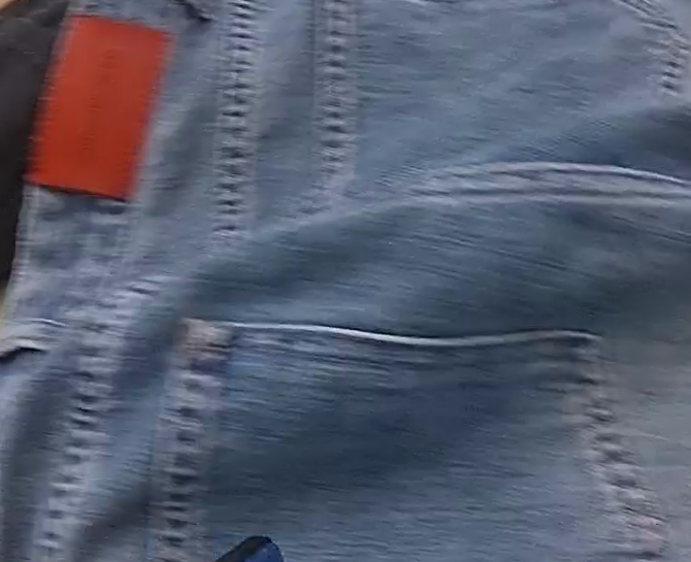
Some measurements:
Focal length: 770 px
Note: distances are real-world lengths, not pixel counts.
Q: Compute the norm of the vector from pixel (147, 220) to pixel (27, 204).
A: 5.2 cm
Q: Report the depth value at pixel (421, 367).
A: 20.1 cm
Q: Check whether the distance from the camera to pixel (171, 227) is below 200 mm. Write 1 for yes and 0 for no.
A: 0
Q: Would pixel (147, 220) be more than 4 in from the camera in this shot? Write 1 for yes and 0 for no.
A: 1
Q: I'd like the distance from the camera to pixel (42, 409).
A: 20.7 cm
